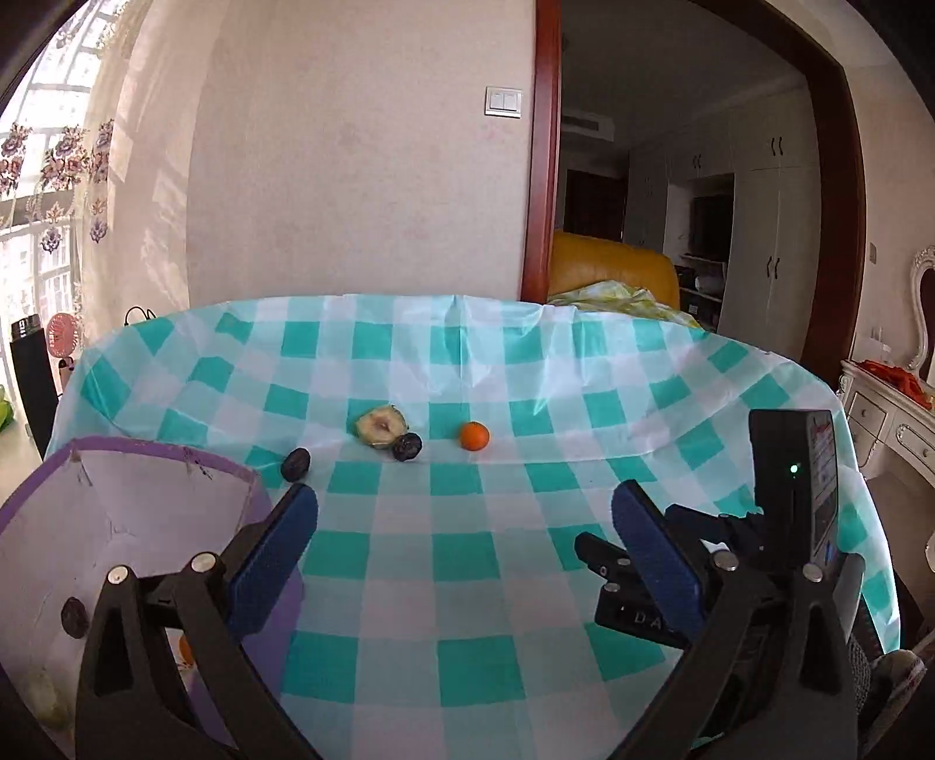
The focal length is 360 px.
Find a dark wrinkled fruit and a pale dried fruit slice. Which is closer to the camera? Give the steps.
Dark wrinkled fruit: pixel (297, 465), depth ≈ 36.2 cm
Pale dried fruit slice: pixel (381, 425), depth ≈ 44.9 cm
Compare the depths: 36.2 < 44.9
Closer to the camera: dark wrinkled fruit
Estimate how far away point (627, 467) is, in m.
0.43
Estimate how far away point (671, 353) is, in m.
0.54
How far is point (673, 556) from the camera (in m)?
0.07
